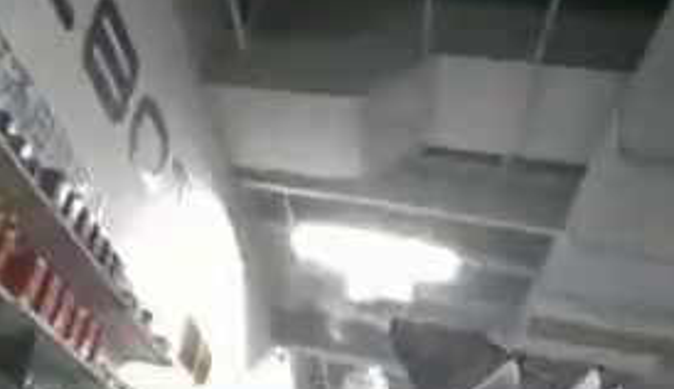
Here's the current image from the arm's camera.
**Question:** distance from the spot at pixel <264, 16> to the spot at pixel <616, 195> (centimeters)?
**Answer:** 241 cm

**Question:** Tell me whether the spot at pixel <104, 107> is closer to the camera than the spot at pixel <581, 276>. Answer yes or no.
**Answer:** yes

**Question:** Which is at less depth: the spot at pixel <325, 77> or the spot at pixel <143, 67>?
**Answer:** the spot at pixel <143, 67>

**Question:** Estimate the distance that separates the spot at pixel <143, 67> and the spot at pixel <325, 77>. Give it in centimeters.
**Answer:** 130 cm

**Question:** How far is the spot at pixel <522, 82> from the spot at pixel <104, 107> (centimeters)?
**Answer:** 260 cm

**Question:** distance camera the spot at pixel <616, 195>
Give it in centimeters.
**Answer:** 532 cm

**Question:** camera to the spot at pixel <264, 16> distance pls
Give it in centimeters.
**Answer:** 517 cm

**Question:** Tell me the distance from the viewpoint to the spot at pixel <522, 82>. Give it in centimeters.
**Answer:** 505 cm

